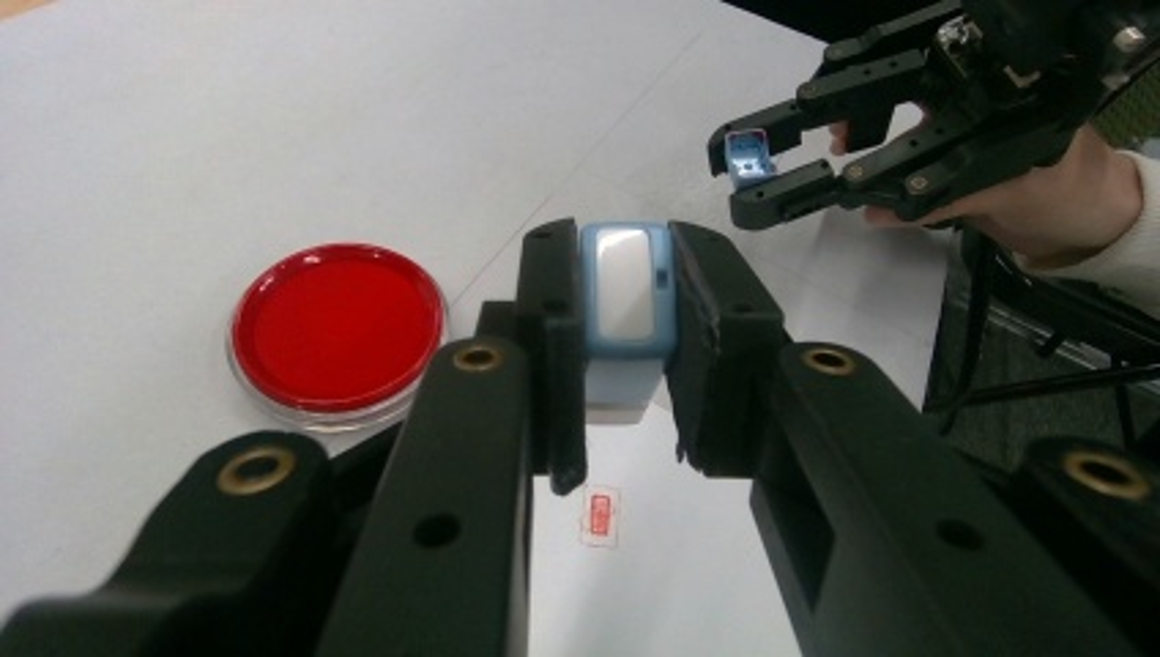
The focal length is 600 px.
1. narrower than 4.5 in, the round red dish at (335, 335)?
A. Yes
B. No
A
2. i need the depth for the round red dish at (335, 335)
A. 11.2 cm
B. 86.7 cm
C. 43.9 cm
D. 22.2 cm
D
